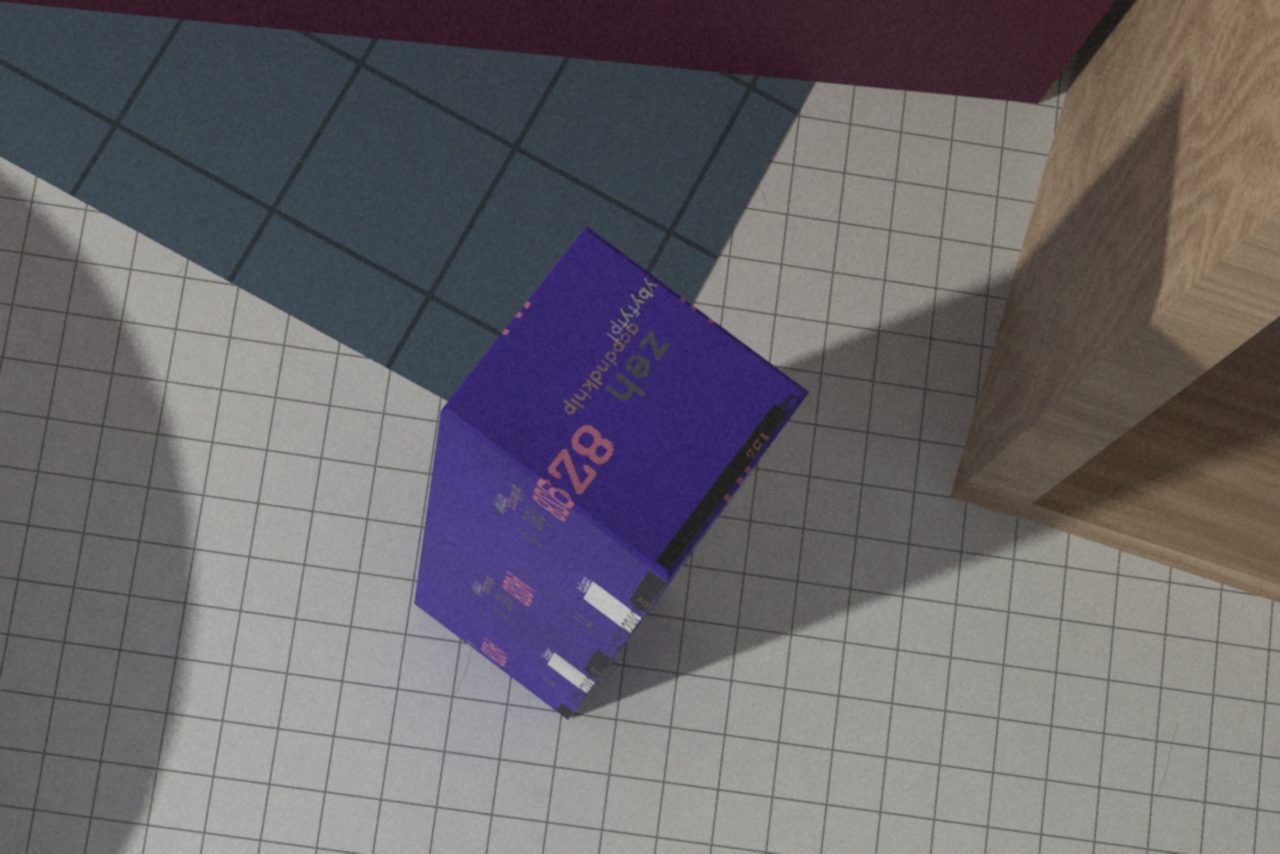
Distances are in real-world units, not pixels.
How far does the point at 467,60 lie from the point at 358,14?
0.03 m

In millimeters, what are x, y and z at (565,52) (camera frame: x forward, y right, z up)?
(619, -17, 87)

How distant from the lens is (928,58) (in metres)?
0.61

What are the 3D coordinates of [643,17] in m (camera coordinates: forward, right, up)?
(0.595, 0.001, 0.092)

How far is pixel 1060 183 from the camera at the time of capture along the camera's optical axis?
0.60m

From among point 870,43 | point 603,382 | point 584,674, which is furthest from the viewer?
point 870,43

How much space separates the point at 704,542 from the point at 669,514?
7.92 inches

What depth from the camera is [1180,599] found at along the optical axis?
61.0cm

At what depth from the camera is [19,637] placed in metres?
0.58

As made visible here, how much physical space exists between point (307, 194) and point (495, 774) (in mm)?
139

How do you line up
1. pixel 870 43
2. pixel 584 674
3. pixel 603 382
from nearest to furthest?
pixel 603 382, pixel 584 674, pixel 870 43

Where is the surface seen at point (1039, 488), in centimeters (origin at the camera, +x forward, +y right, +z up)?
(57.9, 8.7, -1.3)

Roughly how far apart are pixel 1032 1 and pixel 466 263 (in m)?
0.14

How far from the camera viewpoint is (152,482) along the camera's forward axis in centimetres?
59.1

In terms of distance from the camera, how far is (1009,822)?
0.59 meters

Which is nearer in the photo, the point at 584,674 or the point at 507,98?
the point at 584,674

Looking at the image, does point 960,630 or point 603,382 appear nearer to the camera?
point 603,382

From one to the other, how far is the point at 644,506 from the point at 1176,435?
0.23 m

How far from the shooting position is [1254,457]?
60.3cm

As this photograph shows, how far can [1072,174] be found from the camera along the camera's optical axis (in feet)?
1.92

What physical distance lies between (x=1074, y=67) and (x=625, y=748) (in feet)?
0.64

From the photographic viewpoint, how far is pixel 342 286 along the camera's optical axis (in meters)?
0.60
